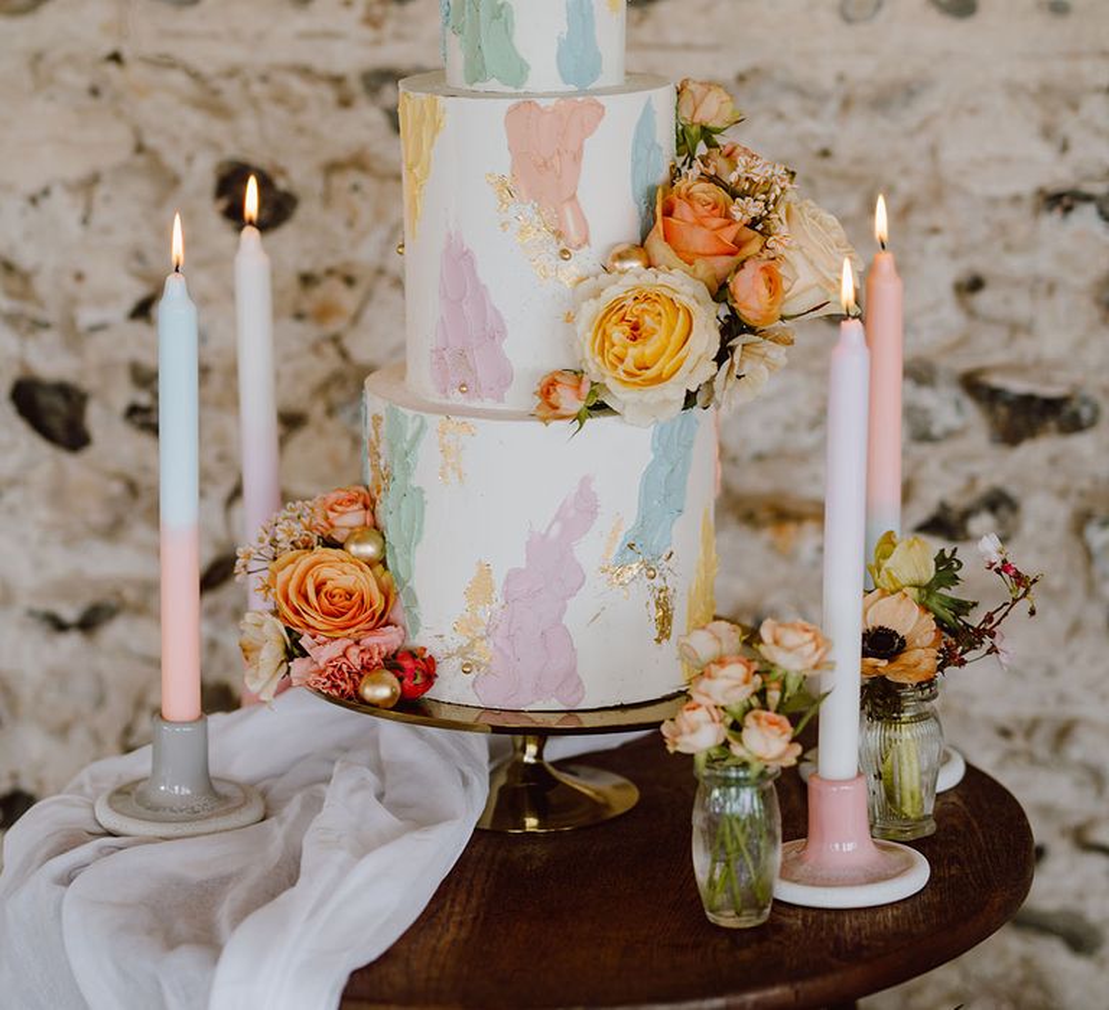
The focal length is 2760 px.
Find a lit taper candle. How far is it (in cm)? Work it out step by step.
Position in the image: (844, 541)
Opposite edges: (839, 779), (848, 264)
Size in the image = sqrt((848 - 839)^2 + (779 - 264)^2) = 515 px
True size ≈ 27.4 cm
Distance = focal length * true size / size in the image = 2760 * 27.4 / 515 = 146.8 cm
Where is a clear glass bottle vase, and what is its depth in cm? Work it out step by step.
Position in the image: (737, 843)
Opposite edges: (735, 765), (737, 928)
Size in the image = sqrt((737 - 735)^2 + (928 - 765)^2) = 163 px
True size ≈ 8.6 cm
Distance = focal length * true size / size in the image = 2760 * 8.6 / 163 = 145.6 cm
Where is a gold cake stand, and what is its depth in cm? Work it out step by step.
Position in the image: (529, 769)
Opposite edges: (315, 691), (638, 792)
Size in the image = sqrt((638 - 315)^2 + (792 - 691)^2) = 338 px
True size ≈ 20.0 cm
Distance = focal length * true size / size in the image = 2760 * 20.0 / 338 = 163.3 cm
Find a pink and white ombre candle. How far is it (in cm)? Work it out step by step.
Position in the image: (179, 492)
Opposite edges: (175, 215), (179, 722)
Size in the image = sqrt((179 - 175)^2 + (722 - 215)^2) = 507 px
True size ≈ 29.2 cm
Distance = focal length * true size / size in the image = 2760 * 29.2 / 507 = 159.0 cm
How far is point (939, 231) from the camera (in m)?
2.036
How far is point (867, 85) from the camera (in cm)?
202.8
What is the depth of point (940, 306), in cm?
204.9
